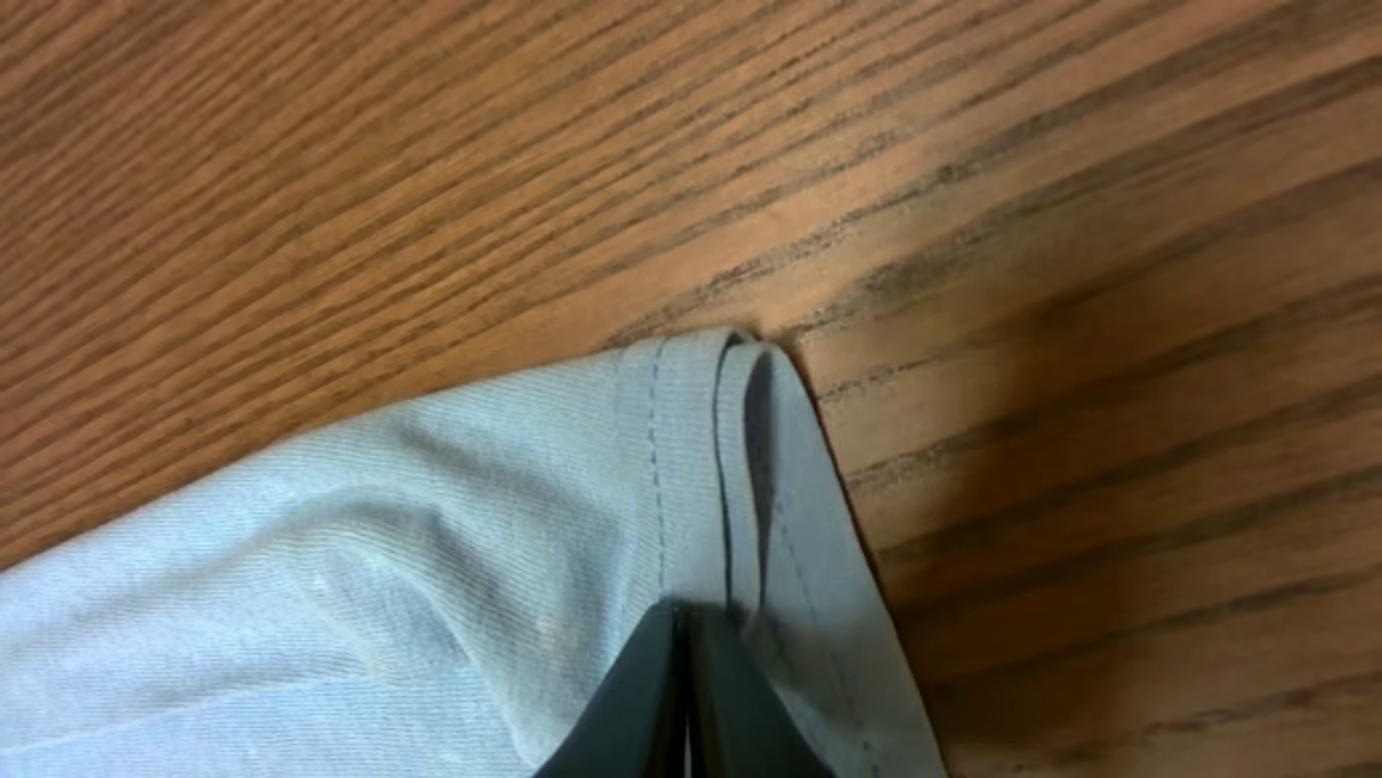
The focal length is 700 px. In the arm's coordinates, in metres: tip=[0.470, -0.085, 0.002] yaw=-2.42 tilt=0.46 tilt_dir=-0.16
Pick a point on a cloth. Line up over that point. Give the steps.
Cloth: pixel (357, 612)
Going straight down, the gripper lands at: (700, 619)
Gap right in the image ~ -0.058 m
Gap up in the image ~ -0.004 m
Image right, in the arm's axes = (cos(yaw), sin(yaw)) = (cos(-2.42), sin(-2.42)) = (-0.751, -0.661)
Image up, in the arm's axes = (-sin(yaw), cos(yaw)) = (0.661, -0.751)
Move = gap right * image right + gap up * image up = -0.058 * (-0.751, -0.661) + (-0.004) * (0.661, -0.751) = (0.041, 0.041) m
Goal = tip + move = (0.470, -0.085) + (0.041, 0.041) = (0.511, -0.044) m
Length of the move = sqrt(0.041**2 + 0.041**2) = 0.058 m
Lined up already (within 0.02 m)? 0.058 >= 0.02, so no
